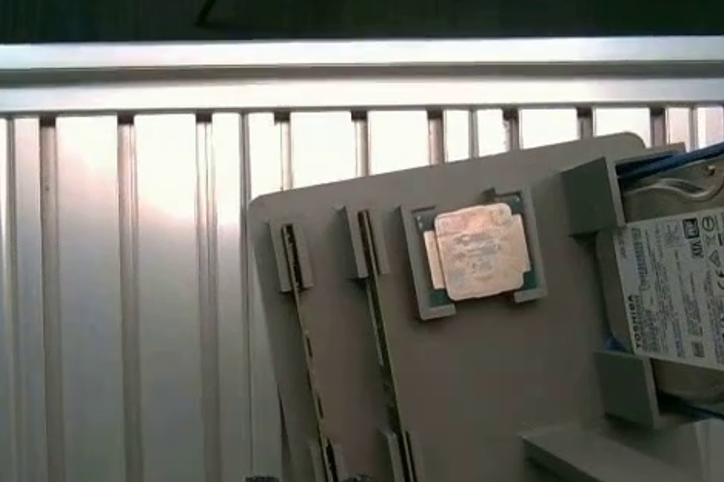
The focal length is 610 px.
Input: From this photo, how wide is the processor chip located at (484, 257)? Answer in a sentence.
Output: The real width of the processor chip located at (484, 257) is roughly 1.7 inches.
